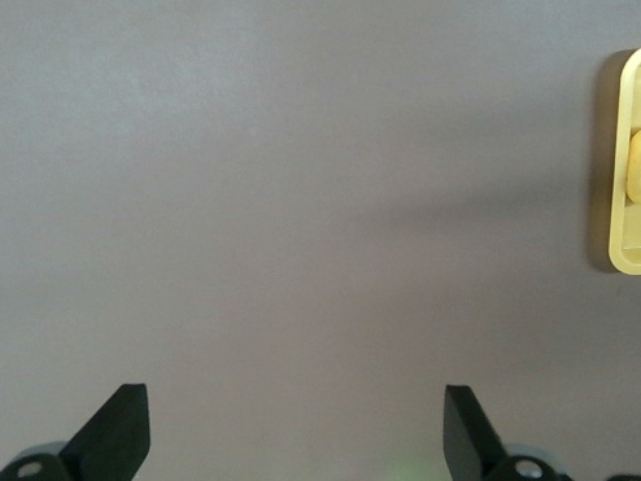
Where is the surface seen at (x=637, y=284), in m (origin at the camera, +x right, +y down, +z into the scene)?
(0.394, 0.055, 0.615)

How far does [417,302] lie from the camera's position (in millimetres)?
630

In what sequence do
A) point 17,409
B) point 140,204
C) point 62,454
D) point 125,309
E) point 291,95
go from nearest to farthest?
point 62,454, point 291,95, point 140,204, point 125,309, point 17,409

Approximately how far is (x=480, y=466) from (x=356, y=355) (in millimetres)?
547

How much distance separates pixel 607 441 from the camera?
677 millimetres

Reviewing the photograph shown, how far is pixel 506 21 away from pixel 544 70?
0.227 ft

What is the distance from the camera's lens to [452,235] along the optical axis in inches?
23.78

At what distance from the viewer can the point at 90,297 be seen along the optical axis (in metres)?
0.642

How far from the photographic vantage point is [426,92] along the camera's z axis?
557 mm

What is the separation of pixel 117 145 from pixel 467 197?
415 millimetres

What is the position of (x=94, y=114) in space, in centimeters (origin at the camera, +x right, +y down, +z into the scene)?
(-26.0, -14.5, 57.6)

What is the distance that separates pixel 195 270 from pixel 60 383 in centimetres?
25.3

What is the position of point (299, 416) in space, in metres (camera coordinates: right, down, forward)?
(-0.029, 0.237, 0.681)

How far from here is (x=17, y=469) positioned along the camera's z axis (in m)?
0.107

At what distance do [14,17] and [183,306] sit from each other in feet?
1.242

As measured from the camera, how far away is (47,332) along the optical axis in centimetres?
65.7

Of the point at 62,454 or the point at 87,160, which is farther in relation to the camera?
the point at 87,160

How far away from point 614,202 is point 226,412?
1.813ft

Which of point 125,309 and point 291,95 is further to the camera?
point 125,309

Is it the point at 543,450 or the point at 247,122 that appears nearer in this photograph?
the point at 247,122

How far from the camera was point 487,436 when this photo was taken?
0.388ft

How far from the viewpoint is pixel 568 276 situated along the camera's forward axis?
615mm

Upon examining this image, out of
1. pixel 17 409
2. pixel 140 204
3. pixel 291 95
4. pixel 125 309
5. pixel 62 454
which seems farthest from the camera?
pixel 17 409
